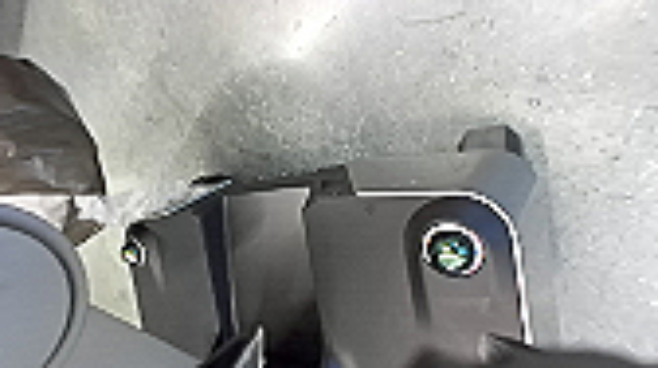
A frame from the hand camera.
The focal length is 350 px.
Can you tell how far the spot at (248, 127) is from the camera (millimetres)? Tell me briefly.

778 millimeters or so.

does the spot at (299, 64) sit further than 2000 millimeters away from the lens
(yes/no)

no

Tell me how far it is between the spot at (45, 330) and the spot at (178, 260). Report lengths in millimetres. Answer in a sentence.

That's roughly 344 millimeters.

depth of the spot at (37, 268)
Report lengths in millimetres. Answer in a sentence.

Its depth is about 242 millimeters.

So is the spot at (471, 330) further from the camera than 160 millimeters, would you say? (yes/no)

yes

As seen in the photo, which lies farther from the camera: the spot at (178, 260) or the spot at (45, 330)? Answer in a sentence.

It would be the spot at (178, 260).

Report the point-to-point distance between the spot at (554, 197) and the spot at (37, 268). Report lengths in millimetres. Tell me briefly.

Straight line: 609 millimeters.

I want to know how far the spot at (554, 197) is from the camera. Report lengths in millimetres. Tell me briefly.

About 527 millimeters from the camera.

